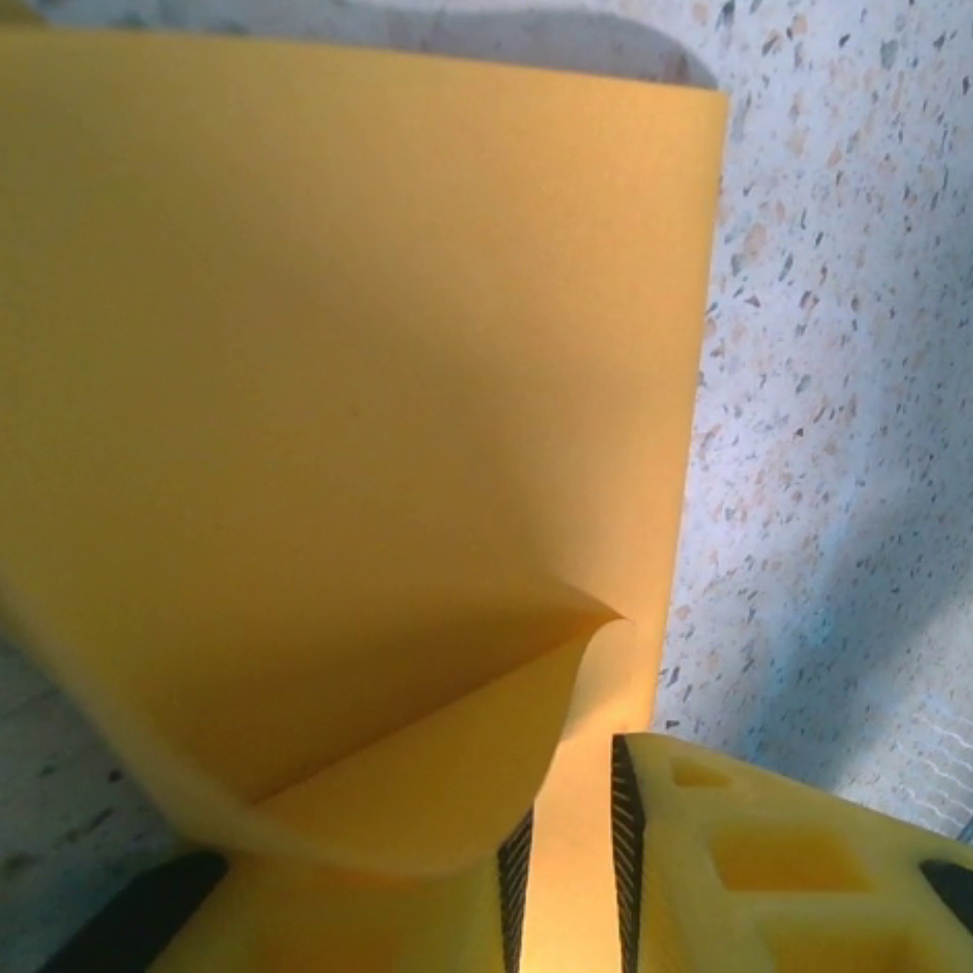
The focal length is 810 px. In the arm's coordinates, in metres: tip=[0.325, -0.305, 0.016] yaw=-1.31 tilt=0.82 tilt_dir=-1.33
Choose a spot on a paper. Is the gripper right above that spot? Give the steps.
Paper: pixel (311, 394)
Spot straight below the gripper: (548, 754)
Error right in the image ≈ -0.022 m
Error up in the image ≈ 0.052 m
Image right, in the arm's axes = (cos(yaw), sin(yaw)) = (cos(-1.31), sin(-1.31)) = (0.258, -0.966)
Image up, in the arm's axes = (-sin(yaw), cos(yaw)) = (0.966, 0.258)
Move = error right * image right + error up * image up = -0.022 * (0.258, -0.966) + 0.052 * (0.966, 0.258) = (0.045, 0.035) m
New position = tip + move = (0.325, -0.305) + (0.045, 0.035) = (0.370, -0.270) m
Length of the move = sqrt(0.045^2 + 0.035^2) = 0.057 m
Lined up (within 0.02 m)? 0.057 >= 0.02, so no
